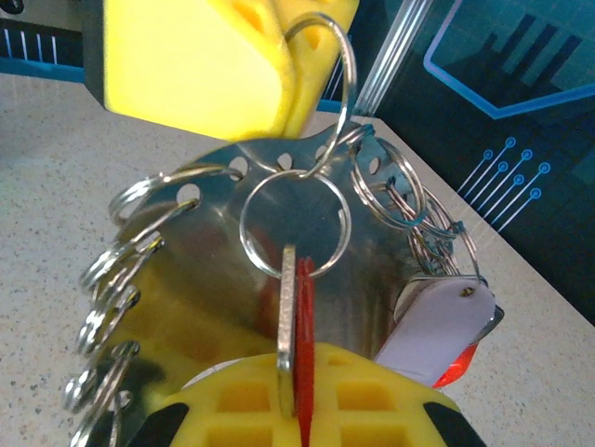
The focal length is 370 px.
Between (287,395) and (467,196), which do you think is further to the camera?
(467,196)

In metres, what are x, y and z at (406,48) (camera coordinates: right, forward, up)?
(0.238, 0.798, 0.393)

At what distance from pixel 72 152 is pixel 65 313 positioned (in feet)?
0.719

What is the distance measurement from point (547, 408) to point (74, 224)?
521mm

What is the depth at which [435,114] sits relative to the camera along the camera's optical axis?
759 millimetres

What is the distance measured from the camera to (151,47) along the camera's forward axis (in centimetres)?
6.1

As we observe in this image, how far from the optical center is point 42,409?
23.5 centimetres

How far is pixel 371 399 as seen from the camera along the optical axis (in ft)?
0.233

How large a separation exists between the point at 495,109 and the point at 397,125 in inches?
8.96

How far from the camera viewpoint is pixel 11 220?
326mm

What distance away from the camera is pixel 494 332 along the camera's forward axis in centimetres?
44.4

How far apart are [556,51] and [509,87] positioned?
81mm

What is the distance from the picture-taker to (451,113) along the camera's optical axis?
0.729 m

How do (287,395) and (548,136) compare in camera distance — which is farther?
(548,136)

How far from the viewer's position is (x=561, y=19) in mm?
562

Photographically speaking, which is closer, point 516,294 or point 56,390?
point 56,390

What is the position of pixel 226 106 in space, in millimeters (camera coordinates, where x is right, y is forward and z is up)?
(-13, 63, 21)

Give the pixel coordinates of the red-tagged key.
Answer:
(286, 316)
